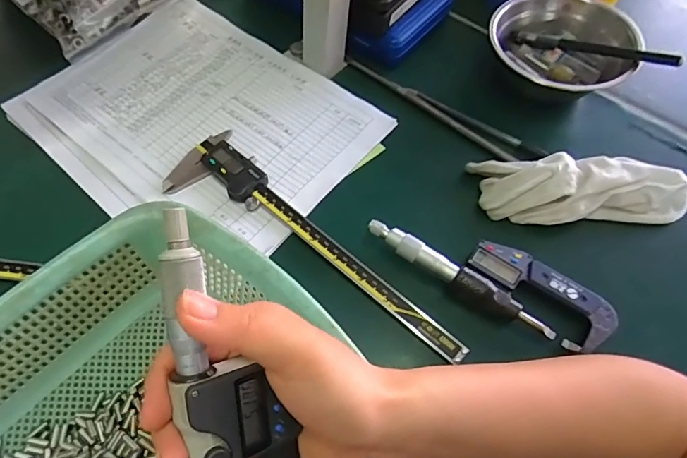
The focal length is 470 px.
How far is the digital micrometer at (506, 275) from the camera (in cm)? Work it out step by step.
Endpoints: (372, 220), (608, 338)
Real size ≈ 20.1 cm
Size in pixels = √((608 - 372)² + (338 - 220)²) = 264 px
Depth = focal length × real size / size in pixels = 470 × 20.1 / 264 = 35.8 cm
